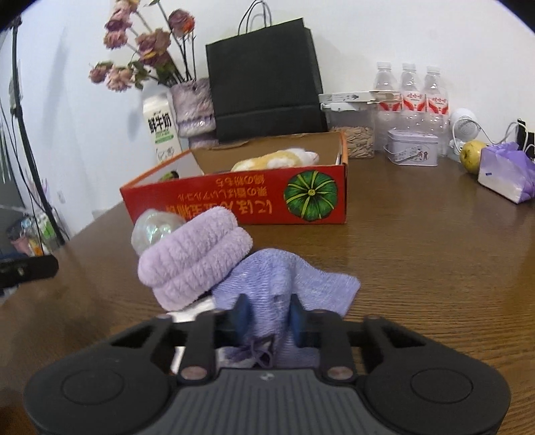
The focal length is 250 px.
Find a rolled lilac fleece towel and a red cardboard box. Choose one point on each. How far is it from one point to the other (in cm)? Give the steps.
Rolled lilac fleece towel: at (194, 258), depth ≈ 19.0 cm
Red cardboard box: at (268, 197), depth ≈ 27.6 cm
Difference in the image plane ≈ 8.5 cm
Depth difference = 27.6 − 19.0 = 8.6 cm
Straight-line distance = √(difference in the image plane² + depth difference²) = √(8.5² + 8.6²) = 12.1 cm
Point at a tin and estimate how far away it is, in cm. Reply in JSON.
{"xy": [413, 152], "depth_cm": 40.8}
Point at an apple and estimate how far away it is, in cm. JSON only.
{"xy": [471, 155], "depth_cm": 32.9}
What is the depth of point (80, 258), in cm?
31.7
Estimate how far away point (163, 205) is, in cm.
32.3
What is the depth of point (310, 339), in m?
0.084
